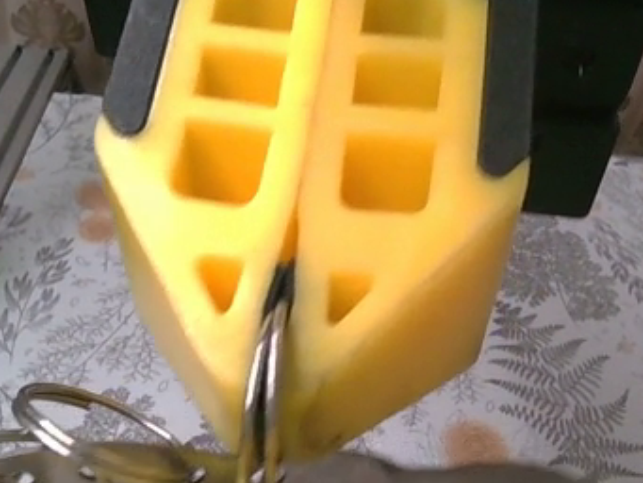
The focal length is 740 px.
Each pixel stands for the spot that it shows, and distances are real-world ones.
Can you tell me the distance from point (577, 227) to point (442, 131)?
58.0 cm

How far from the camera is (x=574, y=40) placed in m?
0.129

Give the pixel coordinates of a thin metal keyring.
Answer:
[264,355]

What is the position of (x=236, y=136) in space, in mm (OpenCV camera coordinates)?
(-10, -12, 88)

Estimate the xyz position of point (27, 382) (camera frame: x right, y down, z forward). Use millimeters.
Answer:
(-170, 81, 427)

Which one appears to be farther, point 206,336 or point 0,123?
point 0,123

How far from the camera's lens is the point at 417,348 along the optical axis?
0.085m

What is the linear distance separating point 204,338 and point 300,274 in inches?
0.48

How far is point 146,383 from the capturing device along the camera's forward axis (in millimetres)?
437

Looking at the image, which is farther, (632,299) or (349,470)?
(632,299)

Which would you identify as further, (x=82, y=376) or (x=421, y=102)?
(x=82, y=376)

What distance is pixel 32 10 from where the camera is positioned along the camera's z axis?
0.699 m

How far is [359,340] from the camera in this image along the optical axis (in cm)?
7.6

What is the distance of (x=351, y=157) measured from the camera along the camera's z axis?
3.44 inches

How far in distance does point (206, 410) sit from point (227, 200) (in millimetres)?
26

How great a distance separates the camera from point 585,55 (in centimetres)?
13.1

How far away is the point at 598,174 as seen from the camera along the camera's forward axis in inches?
5.60

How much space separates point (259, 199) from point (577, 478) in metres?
0.409
